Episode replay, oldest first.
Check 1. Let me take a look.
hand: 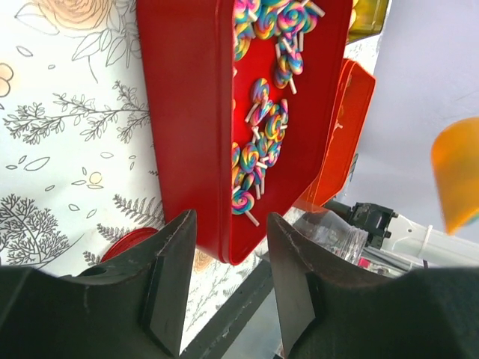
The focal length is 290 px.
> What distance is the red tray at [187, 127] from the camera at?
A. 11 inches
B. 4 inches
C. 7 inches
C. 7 inches
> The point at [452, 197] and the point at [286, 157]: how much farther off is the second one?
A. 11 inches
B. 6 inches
B. 6 inches
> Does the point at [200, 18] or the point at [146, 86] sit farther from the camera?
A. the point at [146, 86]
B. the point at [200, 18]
A. the point at [146, 86]
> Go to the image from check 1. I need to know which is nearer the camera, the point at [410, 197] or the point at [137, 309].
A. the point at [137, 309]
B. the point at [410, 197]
A. the point at [137, 309]
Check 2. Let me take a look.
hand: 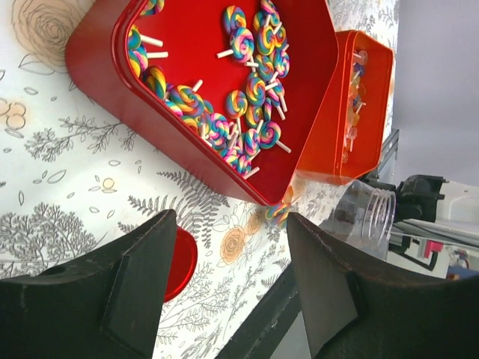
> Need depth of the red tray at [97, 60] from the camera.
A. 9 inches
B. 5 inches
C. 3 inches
B. 5 inches
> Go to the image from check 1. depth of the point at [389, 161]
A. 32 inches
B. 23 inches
A. 32 inches
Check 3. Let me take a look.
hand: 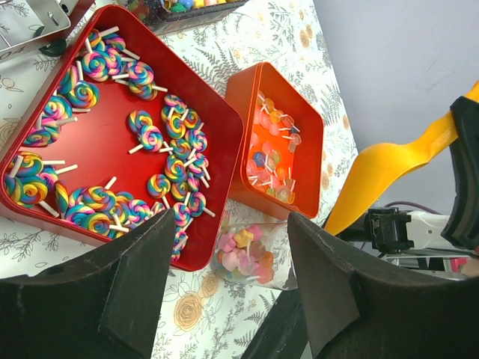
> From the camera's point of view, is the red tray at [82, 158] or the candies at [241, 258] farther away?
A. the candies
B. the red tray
A. the candies
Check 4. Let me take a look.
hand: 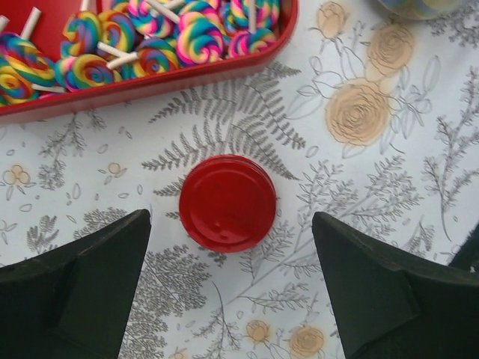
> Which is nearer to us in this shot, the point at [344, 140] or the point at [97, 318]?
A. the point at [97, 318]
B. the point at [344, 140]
A. the point at [97, 318]
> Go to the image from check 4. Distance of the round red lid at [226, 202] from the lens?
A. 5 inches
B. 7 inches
B. 7 inches
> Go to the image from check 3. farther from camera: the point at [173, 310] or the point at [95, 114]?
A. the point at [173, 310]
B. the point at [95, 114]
A. the point at [173, 310]
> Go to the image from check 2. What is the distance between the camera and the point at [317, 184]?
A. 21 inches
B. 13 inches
B. 13 inches
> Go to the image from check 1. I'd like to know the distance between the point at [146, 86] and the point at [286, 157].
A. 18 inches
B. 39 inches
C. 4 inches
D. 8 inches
D. 8 inches
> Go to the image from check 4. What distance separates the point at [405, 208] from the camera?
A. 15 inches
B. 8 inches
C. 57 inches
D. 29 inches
B. 8 inches
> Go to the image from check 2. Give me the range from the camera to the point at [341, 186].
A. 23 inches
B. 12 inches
B. 12 inches
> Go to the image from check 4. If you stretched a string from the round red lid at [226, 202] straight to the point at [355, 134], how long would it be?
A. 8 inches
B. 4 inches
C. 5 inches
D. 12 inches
B. 4 inches
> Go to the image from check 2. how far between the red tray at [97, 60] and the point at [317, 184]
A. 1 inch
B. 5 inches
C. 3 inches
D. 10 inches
D. 10 inches
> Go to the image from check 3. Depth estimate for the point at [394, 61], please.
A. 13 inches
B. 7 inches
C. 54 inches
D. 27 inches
D. 27 inches
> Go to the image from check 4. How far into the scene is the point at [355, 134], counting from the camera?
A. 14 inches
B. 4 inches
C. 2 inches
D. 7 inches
D. 7 inches
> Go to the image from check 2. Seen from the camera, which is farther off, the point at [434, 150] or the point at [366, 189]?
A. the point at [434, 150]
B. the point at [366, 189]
A. the point at [434, 150]
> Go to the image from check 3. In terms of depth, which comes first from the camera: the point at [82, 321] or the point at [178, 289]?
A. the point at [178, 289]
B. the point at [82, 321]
B. the point at [82, 321]
